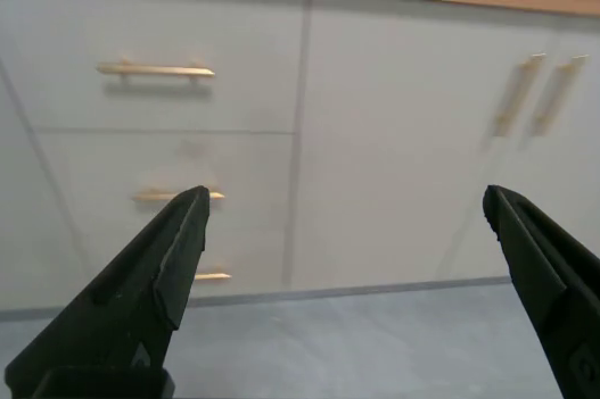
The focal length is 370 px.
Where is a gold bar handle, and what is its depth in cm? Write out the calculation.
Position in the image: (529, 67)
Edge pixels: (497, 134), (534, 55)
Span in the image = √((534 − 497)² + (134 − 55)²) = 87 px
True span ≈ 14.9 cm
Distance = focal length × true span ÷ span in the image = 370 × 14.9 ÷ 87 = 63.4 cm
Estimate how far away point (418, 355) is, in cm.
94.9
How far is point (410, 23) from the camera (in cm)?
52.0
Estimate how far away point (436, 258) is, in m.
0.96
